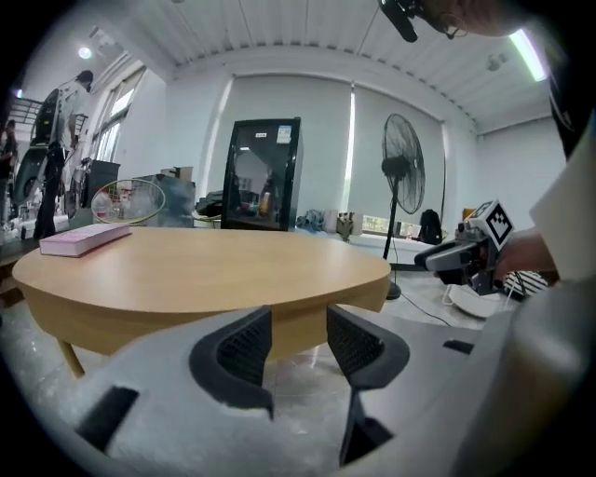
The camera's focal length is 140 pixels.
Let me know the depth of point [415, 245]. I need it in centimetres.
151.2
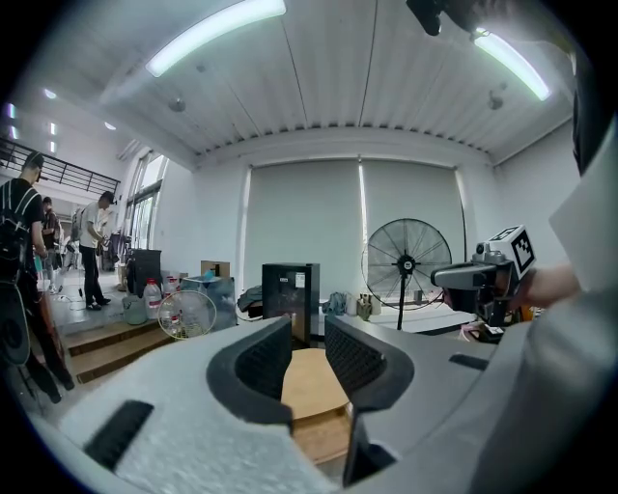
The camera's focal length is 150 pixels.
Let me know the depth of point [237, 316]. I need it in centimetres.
185.8
